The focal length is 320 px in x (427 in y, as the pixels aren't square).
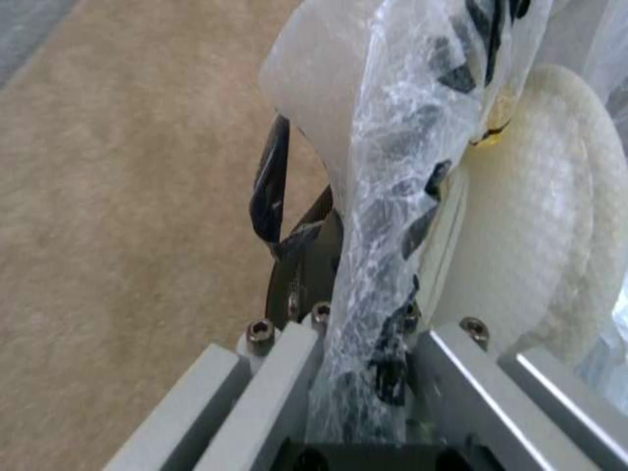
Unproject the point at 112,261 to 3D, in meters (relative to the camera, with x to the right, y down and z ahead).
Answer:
(-0.246, 0.023, 0.389)

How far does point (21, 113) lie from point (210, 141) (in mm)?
245

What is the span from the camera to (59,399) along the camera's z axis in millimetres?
329

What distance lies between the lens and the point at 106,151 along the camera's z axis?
1.446ft

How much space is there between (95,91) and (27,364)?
303 mm

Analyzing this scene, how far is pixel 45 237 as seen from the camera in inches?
14.84

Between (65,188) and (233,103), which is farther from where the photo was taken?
(233,103)

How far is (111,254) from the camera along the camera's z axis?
392 mm

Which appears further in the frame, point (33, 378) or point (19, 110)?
point (19, 110)

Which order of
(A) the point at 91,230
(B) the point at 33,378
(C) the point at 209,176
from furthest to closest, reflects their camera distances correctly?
(C) the point at 209,176 → (A) the point at 91,230 → (B) the point at 33,378

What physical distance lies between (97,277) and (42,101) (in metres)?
0.23

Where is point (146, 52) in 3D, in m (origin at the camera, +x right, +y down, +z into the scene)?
(-0.281, -0.235, 0.536)

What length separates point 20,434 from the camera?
31.1 centimetres

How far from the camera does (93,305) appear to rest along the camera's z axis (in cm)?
36.7

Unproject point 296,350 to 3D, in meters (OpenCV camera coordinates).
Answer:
(-0.005, 0.023, 0.087)

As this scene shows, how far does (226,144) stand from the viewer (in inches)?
19.80

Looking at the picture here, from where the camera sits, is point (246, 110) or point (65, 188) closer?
point (65, 188)

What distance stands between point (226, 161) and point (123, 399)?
27.5 cm

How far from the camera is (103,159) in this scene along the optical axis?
1.427 ft

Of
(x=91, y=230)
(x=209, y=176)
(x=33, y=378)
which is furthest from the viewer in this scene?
(x=209, y=176)

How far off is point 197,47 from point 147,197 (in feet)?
0.84

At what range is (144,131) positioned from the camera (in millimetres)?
471

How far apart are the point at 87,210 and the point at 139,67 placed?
217mm
